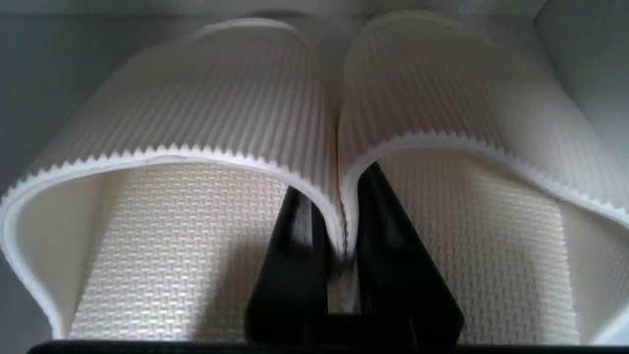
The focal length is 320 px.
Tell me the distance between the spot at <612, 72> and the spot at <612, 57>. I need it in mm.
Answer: Straight line: 7 millimeters.
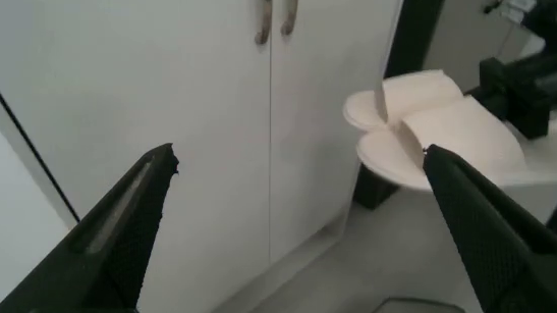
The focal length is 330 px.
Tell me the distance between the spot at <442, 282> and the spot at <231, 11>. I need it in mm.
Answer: Straight line: 898 millimeters.
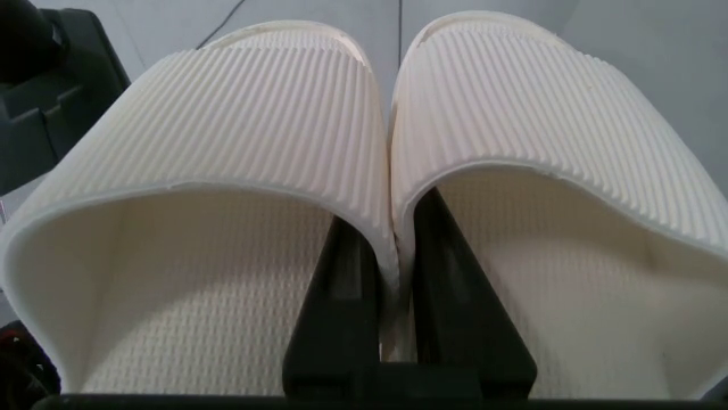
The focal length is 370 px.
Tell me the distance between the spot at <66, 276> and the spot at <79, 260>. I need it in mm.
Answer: Straight line: 6 millimeters.
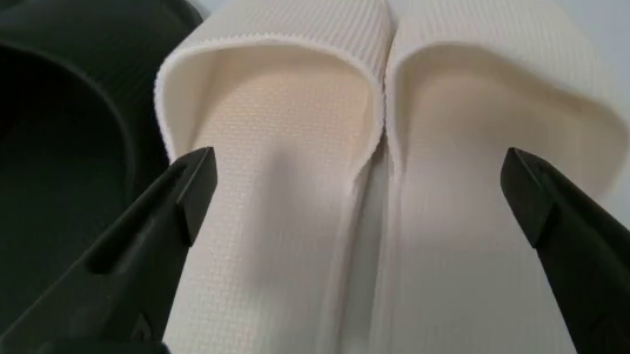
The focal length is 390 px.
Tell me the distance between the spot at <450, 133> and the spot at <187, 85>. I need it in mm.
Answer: Straight line: 127 millimeters.
